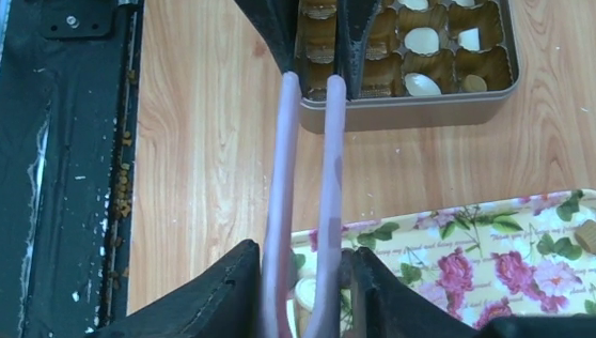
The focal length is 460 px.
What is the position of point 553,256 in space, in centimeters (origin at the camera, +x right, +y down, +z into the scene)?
(21.3, 7.2, 36.4)

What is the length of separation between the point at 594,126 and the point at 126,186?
0.425m

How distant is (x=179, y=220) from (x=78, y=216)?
0.091m

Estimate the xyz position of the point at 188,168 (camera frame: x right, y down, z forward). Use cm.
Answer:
(-9.7, 0.0, 41.7)

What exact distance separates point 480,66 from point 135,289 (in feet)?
1.144

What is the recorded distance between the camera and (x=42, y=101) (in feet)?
1.459

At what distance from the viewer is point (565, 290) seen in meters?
0.355

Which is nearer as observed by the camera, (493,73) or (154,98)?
(493,73)

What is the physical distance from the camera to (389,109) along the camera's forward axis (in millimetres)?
372

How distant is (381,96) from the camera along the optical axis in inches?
15.63

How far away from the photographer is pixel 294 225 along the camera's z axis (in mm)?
393

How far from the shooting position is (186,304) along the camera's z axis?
9.5 cm

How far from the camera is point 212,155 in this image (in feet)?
1.376

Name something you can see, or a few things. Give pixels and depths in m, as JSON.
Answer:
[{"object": "box", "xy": [459, 111], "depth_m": 0.380}]

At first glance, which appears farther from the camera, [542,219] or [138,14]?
[138,14]

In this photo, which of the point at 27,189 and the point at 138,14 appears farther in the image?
the point at 138,14

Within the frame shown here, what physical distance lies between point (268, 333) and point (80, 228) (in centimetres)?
33.4

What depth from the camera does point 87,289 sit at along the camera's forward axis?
393mm
